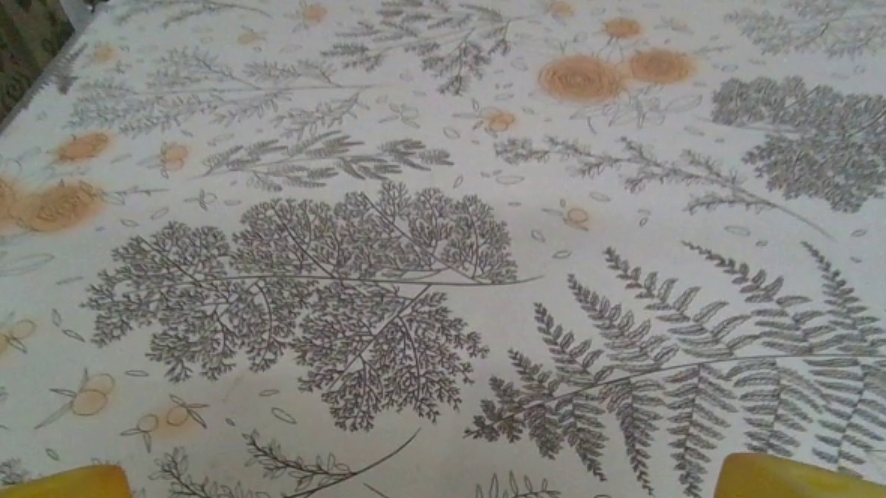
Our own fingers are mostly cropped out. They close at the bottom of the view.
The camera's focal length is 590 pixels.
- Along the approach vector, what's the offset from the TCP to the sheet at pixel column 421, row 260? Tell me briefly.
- The sheet at pixel column 421, row 260 is 12.7 cm ahead.
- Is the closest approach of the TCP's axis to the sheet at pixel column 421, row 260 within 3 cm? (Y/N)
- Y
